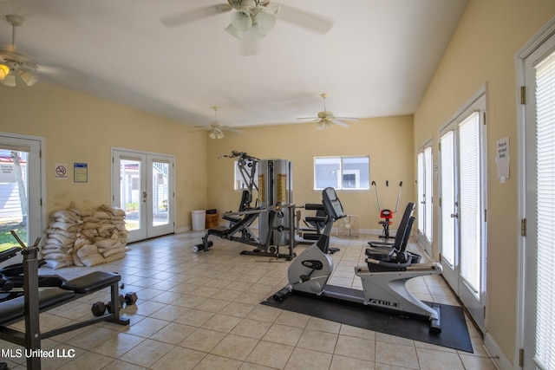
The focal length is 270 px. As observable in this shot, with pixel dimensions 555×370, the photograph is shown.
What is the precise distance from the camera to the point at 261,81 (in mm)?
4496

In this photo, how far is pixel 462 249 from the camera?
2.87m

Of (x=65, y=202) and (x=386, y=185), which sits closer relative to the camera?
(x=65, y=202)

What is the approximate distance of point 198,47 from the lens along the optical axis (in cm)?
337

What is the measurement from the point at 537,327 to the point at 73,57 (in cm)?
531

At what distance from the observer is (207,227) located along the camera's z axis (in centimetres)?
805

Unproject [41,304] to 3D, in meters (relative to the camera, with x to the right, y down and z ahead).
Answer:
(-1.81, 0.92, 2.04)

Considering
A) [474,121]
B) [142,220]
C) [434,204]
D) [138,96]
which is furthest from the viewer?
[142,220]

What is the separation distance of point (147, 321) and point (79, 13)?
3.17 metres

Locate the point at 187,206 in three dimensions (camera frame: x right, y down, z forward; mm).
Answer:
(-2621, 633, 7762)

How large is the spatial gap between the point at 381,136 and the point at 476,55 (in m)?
4.67

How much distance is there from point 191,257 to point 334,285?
9.07 feet

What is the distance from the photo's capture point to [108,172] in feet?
18.2

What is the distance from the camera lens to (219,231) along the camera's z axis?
5.51 m

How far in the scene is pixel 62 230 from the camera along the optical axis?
4414 mm

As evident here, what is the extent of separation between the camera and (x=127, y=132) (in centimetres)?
592

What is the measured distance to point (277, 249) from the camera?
5160 mm

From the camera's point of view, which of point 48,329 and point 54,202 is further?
point 54,202

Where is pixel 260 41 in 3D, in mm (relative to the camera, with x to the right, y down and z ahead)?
(-204, -1737, 3207)

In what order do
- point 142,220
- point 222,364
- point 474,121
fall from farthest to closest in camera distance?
point 142,220 > point 474,121 > point 222,364

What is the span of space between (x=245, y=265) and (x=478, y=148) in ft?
11.8

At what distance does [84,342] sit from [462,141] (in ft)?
13.6

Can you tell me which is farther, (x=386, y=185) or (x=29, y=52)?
(x=386, y=185)
